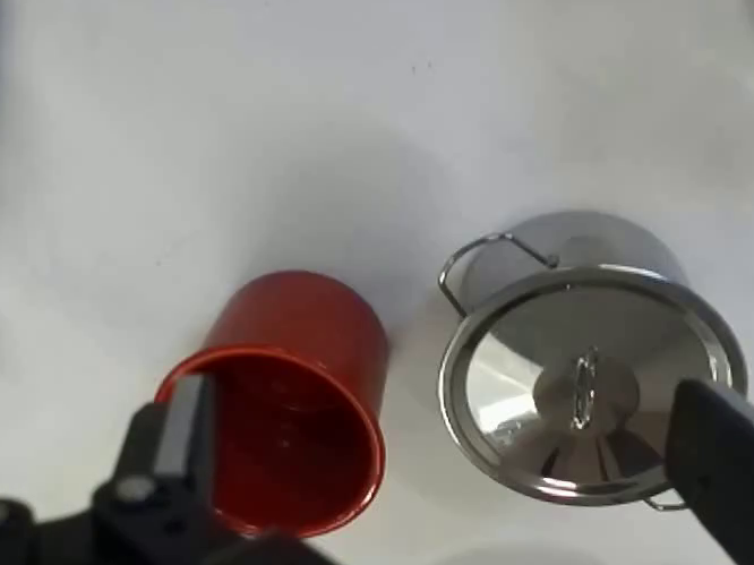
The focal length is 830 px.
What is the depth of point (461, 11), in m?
0.307
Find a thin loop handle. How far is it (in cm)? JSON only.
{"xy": [499, 236], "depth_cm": 33.7}
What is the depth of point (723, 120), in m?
0.304
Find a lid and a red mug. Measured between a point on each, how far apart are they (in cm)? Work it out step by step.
Lid: pixel (570, 358), depth ≈ 28.9 cm
Red mug: pixel (293, 354), depth ≈ 29.8 cm
Difference across the image ≈ 9.6 cm
Depth difference = 29.8 − 28.9 = 0.9 cm
Straight-line distance = √(difference across the image² + depth difference²) = √(9.6² + 0.9²) = 9.6 cm
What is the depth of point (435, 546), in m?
0.432
